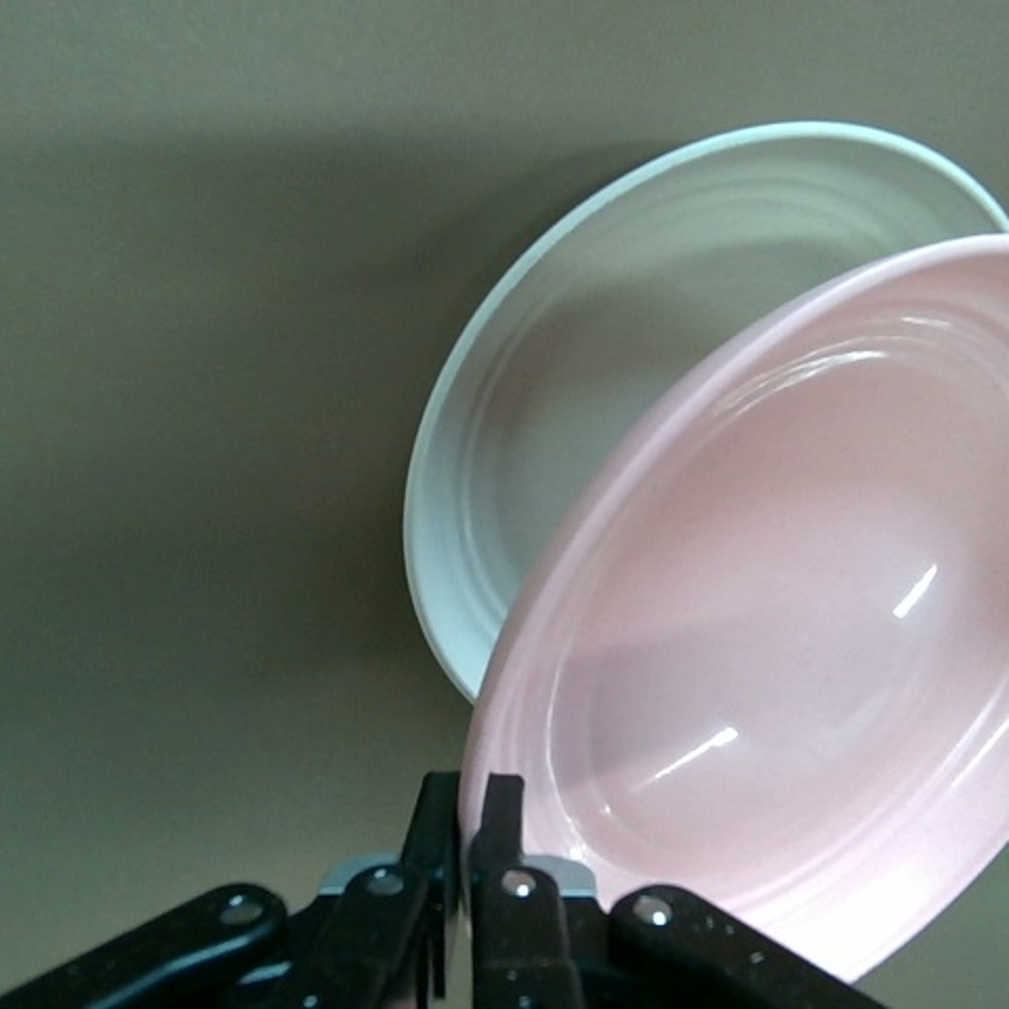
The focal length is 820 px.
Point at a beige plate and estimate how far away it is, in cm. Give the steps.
Location: (558, 442)
Edges: (404, 555), (893, 134)
Apparent span = √((893 − 404)² + (555 − 134)²) = 645 px
True span ≈ 17.4 cm
Distance from the camera = focal length × true span ÷ apparent span = 820 × 17.4 ÷ 645 = 22.1 cm
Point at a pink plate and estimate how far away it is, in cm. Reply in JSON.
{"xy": [852, 633], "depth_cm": 19.1}
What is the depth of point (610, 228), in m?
0.211
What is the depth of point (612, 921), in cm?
10.9
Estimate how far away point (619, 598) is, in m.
0.163
